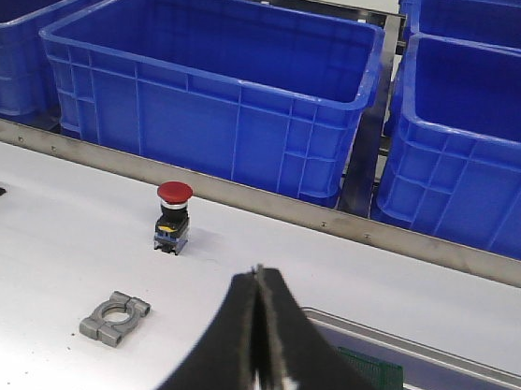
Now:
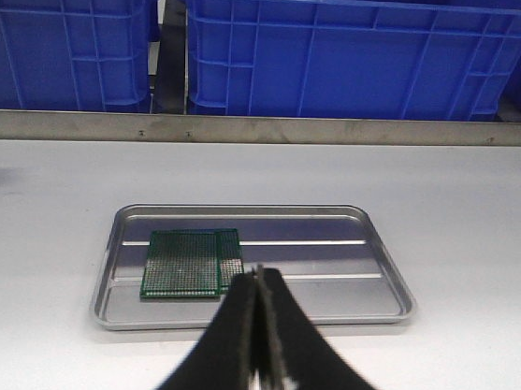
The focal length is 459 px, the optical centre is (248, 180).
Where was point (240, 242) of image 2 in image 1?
[404, 384]
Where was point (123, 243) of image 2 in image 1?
hidden
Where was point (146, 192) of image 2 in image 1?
[319, 292]
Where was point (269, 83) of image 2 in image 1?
[465, 212]
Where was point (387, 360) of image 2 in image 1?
out of view
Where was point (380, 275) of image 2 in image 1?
out of view
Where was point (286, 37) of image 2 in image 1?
[496, 176]
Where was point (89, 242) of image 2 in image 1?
hidden
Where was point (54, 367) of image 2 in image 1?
out of view
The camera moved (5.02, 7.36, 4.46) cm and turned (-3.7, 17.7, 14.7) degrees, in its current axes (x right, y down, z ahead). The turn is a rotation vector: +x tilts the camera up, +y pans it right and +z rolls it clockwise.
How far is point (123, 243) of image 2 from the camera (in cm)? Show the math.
In image 1: hidden, so can't triangulate
Depth ≈ 39.5 cm
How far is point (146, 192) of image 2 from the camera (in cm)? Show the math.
In image 1: (319, 292)
Lens distortion: small
Corrected for the turn = (319, 292) rotated by (3.7, -17.7, -14.7) degrees = (200, 257)
Parallax in y = 257 - 192 = 65 px
Pixels from centre = 257 - 180 = 77 px
Depth = (focal length * move down - pixels from centre * move ahead) / parallax = (459 * 7.36 - 77 * 4.46) / 65 = (3378.24 - 343.42) / 65 = 3034.82 / 65 = 46.7 cm
